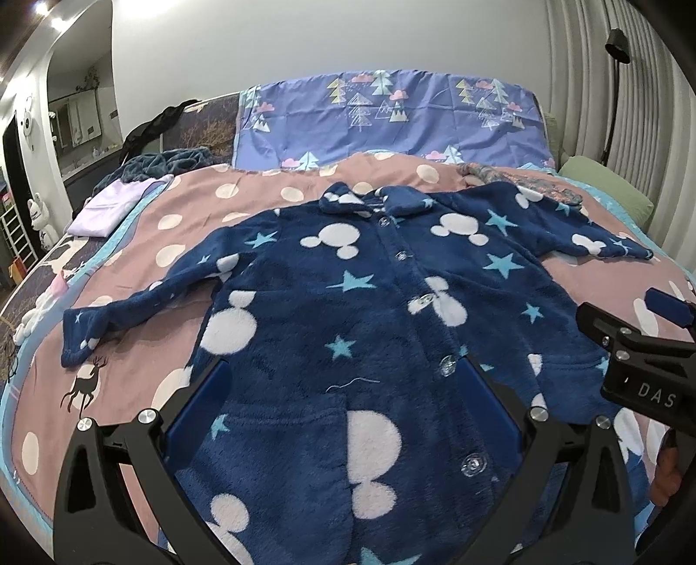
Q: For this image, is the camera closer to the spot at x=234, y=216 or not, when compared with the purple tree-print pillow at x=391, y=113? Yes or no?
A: yes
